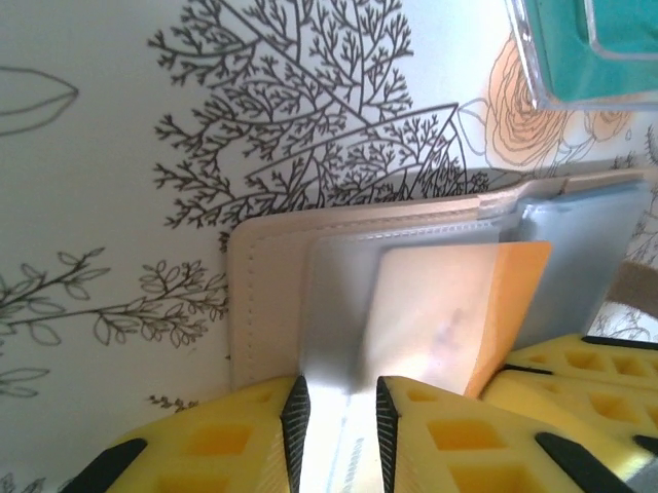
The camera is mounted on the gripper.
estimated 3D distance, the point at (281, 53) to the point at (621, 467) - 11.6 cm
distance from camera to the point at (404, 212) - 8.5 cm
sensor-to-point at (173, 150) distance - 6.1 cm
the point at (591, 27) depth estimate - 7.6 cm
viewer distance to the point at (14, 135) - 5.0 cm
